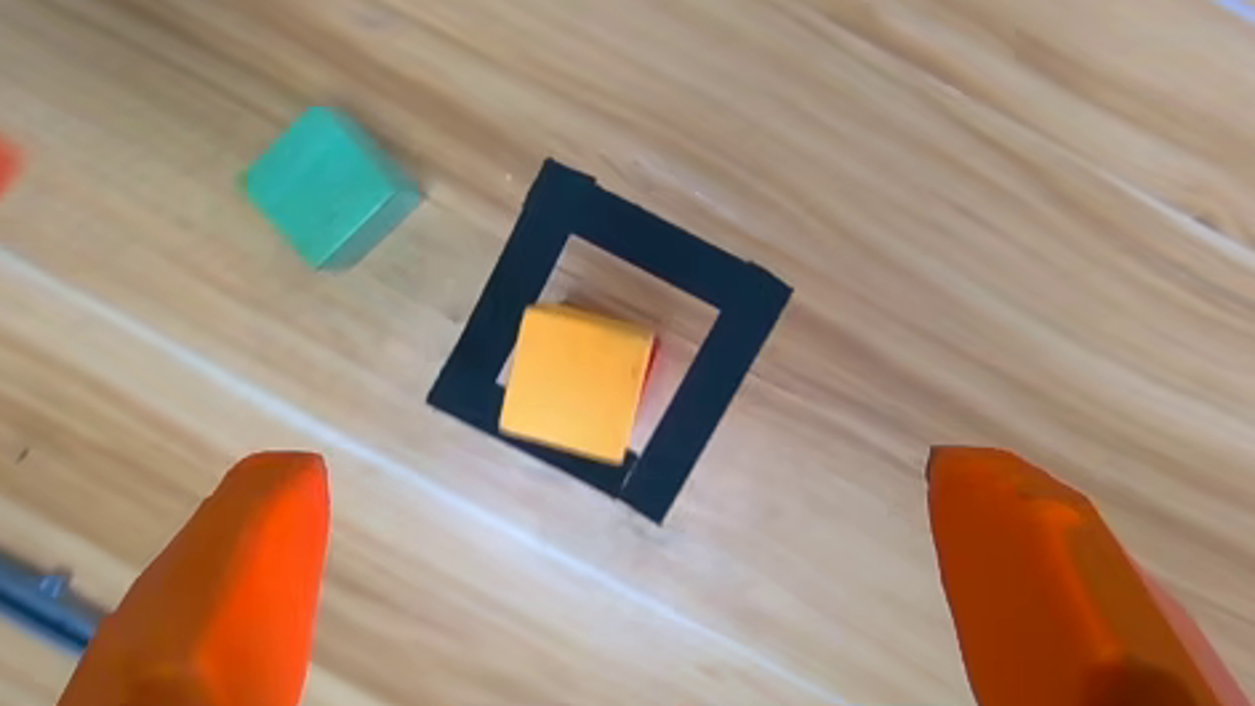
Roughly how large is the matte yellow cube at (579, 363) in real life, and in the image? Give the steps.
True size ≈ 4.1 cm
Opposite edges: (559, 448), (591, 316)
Size in pixels = √((591 - 559)² + (448 - 316)²) = 136 px
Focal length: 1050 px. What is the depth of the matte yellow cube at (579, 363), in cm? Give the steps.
Distance = focal length × true size / size in pixels = 1050 × 4.1 / 136 = 31.7 cm
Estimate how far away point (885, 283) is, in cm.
38.0
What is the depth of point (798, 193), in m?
0.378
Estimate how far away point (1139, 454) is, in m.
0.382
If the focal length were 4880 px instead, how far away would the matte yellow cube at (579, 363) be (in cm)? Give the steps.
Distance = focal length × true size / size in pixels = 4880 × 4.1 / 136 = 147.1 cm
